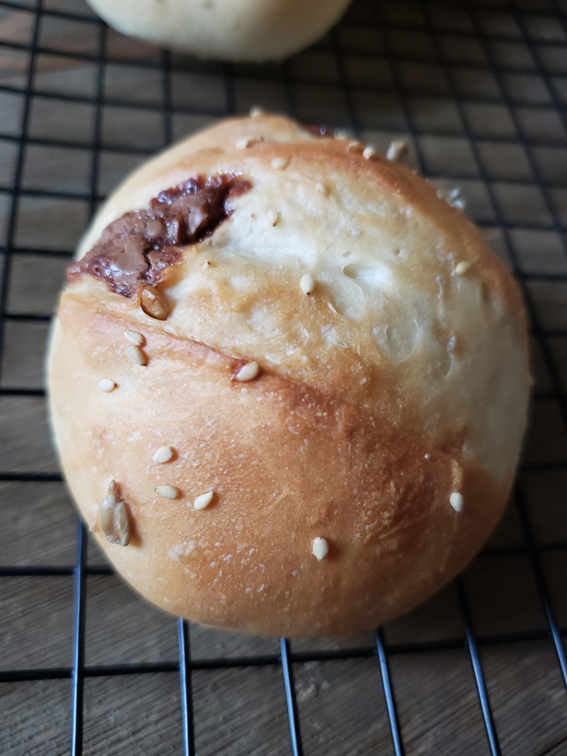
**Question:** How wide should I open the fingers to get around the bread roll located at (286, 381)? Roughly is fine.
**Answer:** 3 inches or so.

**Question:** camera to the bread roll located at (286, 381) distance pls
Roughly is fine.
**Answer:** Roughly 4 inches.

